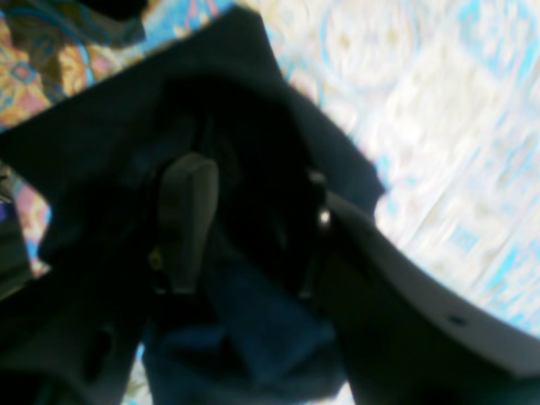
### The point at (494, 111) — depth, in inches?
11.0 inches

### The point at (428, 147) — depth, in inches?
10.6 inches

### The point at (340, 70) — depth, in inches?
9.5 inches

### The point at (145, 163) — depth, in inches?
7.1 inches

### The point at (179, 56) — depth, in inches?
7.3 inches

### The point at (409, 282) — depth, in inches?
2.6 inches

